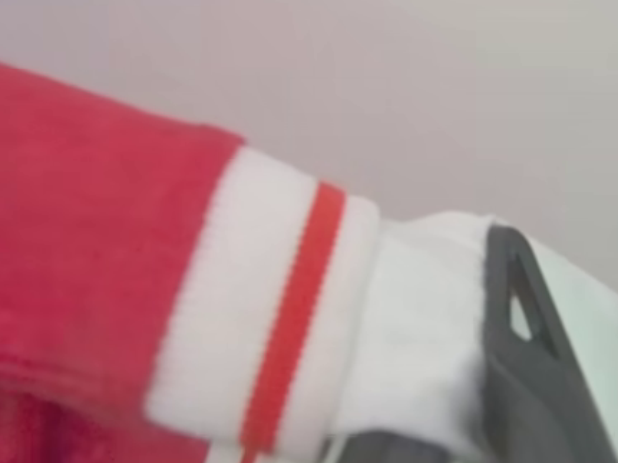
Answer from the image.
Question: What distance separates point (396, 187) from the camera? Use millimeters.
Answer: roughly 295 mm

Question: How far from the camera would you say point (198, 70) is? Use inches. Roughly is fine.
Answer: roughly 12 in

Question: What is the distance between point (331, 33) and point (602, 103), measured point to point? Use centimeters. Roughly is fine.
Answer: roughly 12 cm

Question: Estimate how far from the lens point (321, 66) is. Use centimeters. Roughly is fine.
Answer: roughly 30 cm

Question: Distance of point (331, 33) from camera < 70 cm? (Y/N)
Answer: Y

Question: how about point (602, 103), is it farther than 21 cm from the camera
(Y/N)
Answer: Y

